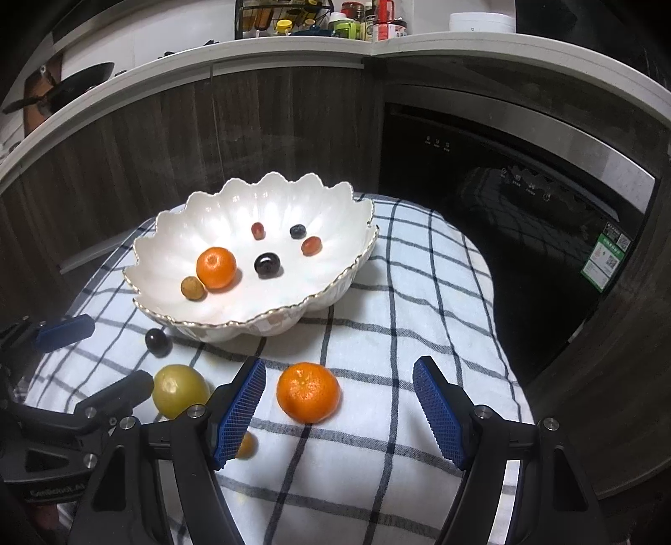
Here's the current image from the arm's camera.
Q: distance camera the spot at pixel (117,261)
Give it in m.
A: About 0.310 metres
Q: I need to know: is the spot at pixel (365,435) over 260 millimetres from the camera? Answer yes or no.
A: No
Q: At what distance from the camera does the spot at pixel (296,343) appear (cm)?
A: About 22.6 centimetres
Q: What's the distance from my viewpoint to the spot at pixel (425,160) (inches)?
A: About 18.5 inches
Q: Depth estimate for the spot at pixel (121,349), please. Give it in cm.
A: About 20.3 centimetres
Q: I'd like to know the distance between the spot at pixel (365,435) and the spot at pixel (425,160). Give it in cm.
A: About 50.7 centimetres
